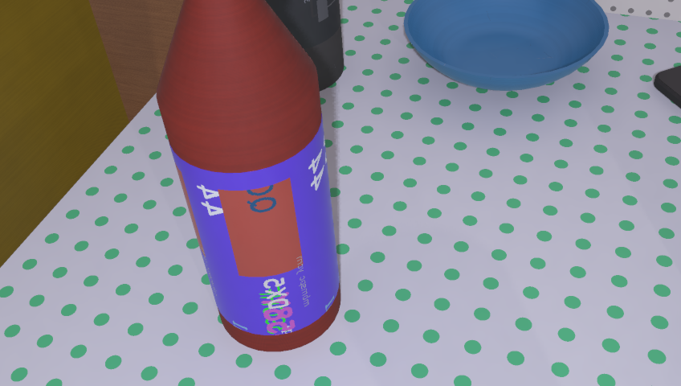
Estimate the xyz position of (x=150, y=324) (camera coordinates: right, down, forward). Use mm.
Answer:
(-105, 73, 412)

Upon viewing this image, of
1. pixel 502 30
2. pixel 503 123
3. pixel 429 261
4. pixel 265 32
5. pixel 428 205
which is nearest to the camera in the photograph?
pixel 265 32

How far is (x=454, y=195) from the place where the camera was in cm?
47.0

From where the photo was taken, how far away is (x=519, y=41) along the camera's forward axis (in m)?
0.58

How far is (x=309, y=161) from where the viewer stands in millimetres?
321

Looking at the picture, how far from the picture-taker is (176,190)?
0.49 meters

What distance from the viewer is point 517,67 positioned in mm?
559

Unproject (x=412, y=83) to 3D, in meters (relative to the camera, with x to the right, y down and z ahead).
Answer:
(0.054, -0.083, 0.560)

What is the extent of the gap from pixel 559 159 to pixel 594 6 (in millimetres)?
144

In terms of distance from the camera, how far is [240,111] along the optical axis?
0.29 meters

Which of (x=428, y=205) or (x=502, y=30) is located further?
(x=502, y=30)

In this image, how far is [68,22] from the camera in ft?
2.67

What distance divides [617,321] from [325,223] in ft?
0.55

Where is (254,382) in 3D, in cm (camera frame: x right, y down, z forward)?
(-4.4, 9.7, 38.0)

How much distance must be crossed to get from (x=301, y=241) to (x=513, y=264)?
0.471 ft

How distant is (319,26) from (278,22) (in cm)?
23.4

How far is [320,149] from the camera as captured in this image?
32.8cm

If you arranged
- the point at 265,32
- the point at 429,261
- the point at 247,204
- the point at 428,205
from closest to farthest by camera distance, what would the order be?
the point at 265,32 → the point at 247,204 → the point at 429,261 → the point at 428,205

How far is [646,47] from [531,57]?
0.301 ft

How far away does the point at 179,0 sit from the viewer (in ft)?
6.80

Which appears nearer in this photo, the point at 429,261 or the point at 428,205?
the point at 429,261

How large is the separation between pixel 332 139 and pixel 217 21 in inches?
9.62

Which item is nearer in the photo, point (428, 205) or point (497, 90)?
point (428, 205)
